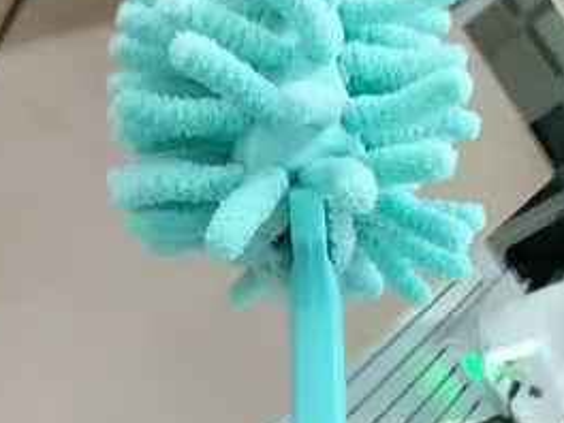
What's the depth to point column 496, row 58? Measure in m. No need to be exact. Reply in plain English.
In camera coordinates, point column 496, row 58 has a depth of 3.40 m.
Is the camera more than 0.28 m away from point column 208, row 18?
no
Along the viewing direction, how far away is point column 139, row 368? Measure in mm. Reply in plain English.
Looking through the camera, point column 139, row 368 is about 582 mm away.
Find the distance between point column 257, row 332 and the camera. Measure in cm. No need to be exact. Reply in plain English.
From the lens, point column 257, row 332 is about 67 cm away.
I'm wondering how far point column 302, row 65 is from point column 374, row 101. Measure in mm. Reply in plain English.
A straight line from point column 374, row 101 to point column 302, row 65 would be 17 mm long.
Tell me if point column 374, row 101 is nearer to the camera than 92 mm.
no
